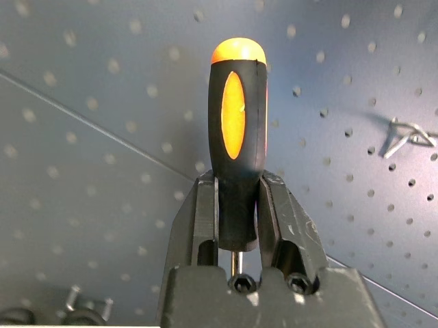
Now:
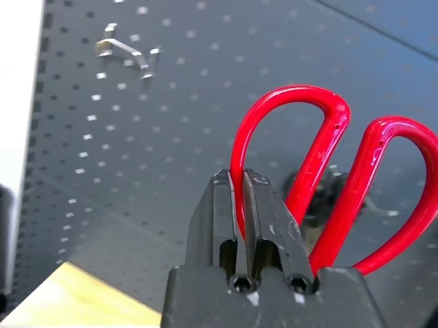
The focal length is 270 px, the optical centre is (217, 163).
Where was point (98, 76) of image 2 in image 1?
out of view
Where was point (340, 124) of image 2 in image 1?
moved
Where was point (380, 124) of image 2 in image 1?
moved
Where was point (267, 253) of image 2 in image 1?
on the gripper
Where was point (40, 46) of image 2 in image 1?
out of view
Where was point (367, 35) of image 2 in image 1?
[96, 139]
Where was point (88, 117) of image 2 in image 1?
out of view
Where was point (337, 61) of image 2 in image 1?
[61, 165]
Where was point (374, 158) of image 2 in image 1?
moved
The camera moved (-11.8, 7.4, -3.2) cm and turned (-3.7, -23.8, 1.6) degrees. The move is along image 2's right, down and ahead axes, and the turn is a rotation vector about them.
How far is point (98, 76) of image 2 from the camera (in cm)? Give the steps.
Match in image 1: out of view, so can't triangulate
Depth by eye ≈ 26.7 cm
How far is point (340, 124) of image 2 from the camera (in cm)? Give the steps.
Match in image 1: it moved, so can't triangulate
Depth by eye ≈ 10.0 cm
